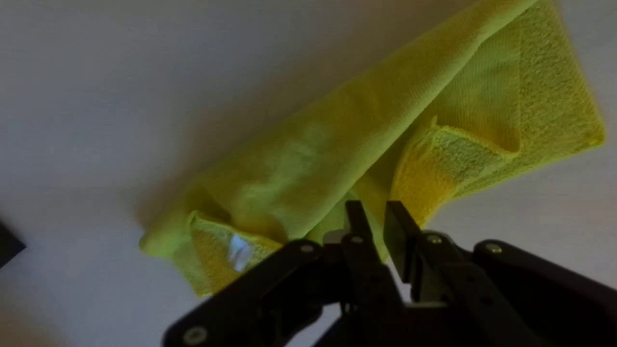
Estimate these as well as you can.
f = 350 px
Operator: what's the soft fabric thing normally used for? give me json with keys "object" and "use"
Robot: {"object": "towel", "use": "drying or wiping things"}
Operator: What depth would a depth sensor at the camera report for the surface at <136, 218>?
Robot: 33.4 centimetres.
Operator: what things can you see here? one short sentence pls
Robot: a yellow-green towel, a pale surface, a black gripper and a bit of something dark at the left edge.
Operator: Is it more than 51 centimetres from the camera to the towel @ <317, 140>? Return a boolean.
Robot: False
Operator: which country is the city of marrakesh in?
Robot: morocco
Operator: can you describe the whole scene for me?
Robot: a yellow-green cloth lies loosely folded on a plain pale surface, with some of its corners turned over and a small whitish patch near one end. the black jaws of a gripper reach in from the bottom, over the edge of the cloth. the lighting is fairly dim, and a dark corner of something pokes in on the left.
Operator: Please report the distance between the lens and the surface at <288, 139>.
Robot: 23.6 centimetres.
Operator: Which sits in front relative to the camera, the surface at <67, 120> or the surface at <579, 202>?
Robot: The surface at <579, 202>.
